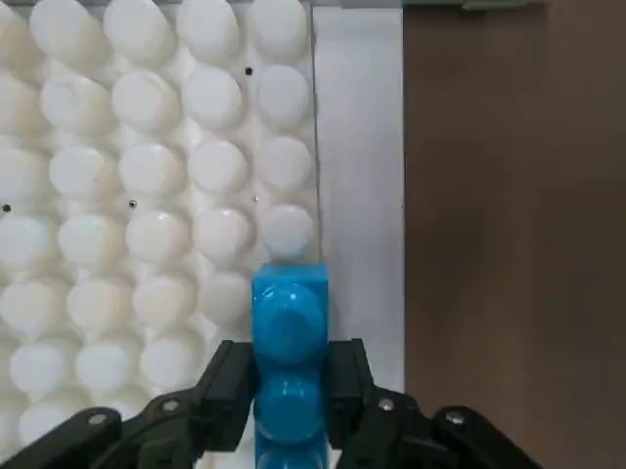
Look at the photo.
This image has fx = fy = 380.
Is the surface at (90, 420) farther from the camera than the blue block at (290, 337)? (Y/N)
N
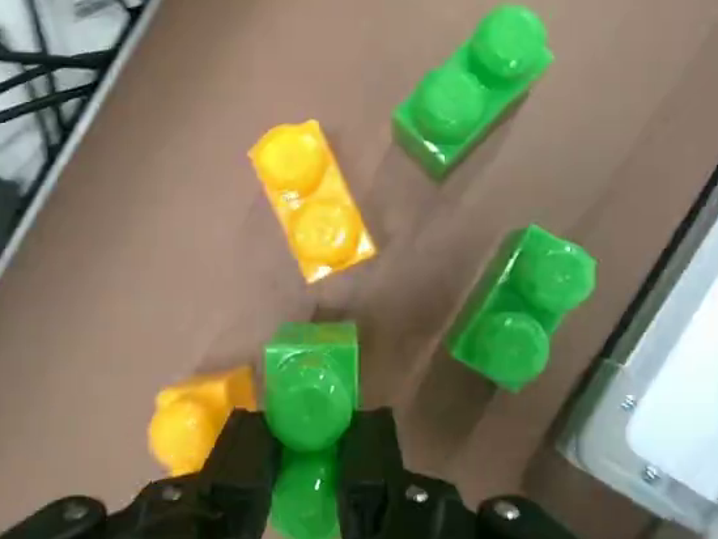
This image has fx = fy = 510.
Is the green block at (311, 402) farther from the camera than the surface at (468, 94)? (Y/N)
N
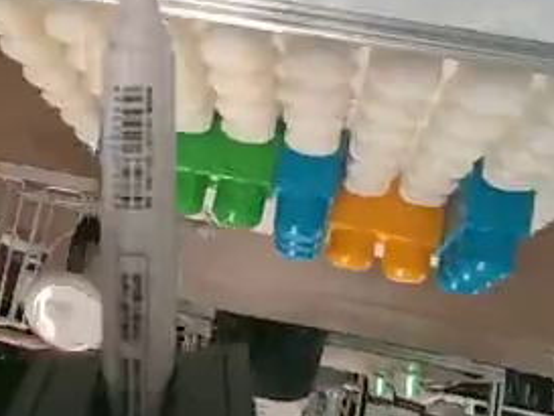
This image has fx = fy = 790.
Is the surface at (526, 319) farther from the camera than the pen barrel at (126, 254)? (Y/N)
Y
